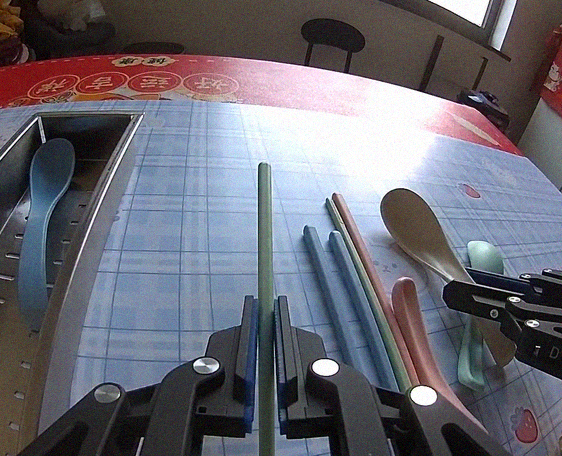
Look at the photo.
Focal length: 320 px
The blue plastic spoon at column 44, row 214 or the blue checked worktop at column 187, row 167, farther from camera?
The blue checked worktop.
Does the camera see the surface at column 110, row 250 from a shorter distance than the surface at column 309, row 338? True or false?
False.
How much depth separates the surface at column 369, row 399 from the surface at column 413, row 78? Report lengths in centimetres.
121.5 centimetres.
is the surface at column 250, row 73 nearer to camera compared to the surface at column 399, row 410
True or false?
False.
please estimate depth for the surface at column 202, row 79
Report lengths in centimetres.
37.9 centimetres.
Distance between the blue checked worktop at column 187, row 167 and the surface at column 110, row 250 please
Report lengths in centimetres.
9.4 centimetres.
